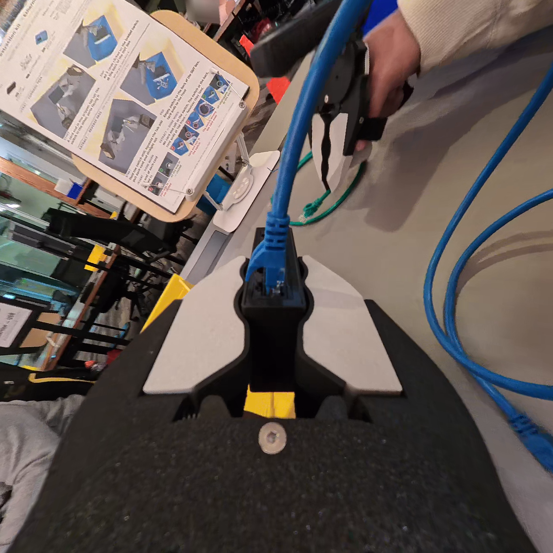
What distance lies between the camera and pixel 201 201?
2.290 m

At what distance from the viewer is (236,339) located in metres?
0.076

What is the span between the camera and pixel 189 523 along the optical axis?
38mm

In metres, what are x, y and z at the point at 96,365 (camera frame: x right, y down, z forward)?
(-0.913, 0.453, 1.178)

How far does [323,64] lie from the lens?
0.196ft

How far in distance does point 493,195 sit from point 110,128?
1.903 ft

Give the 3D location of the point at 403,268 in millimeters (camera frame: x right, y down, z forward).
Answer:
(132, -8, 240)

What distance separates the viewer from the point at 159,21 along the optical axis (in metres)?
0.421

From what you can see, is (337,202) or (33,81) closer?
(337,202)

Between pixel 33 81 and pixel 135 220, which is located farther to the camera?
pixel 135 220

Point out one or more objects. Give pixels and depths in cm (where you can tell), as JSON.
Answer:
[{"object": "green cord", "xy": [333, 208]}, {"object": "blue ethernet cord", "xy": [302, 119]}, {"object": "grey table", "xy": [389, 269], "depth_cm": 25.0}, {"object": "black switch", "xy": [274, 302], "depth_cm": 8.6}, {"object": "stand", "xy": [134, 98], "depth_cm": 42.5}]

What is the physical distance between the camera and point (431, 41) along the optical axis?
226mm

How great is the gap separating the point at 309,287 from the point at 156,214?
44.8 cm

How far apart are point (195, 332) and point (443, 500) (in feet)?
0.234

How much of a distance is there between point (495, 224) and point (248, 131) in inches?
130.09

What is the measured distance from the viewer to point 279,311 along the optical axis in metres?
0.085

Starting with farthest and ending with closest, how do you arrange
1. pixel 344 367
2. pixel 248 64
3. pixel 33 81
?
1. pixel 248 64
2. pixel 33 81
3. pixel 344 367

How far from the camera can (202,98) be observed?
1.436ft
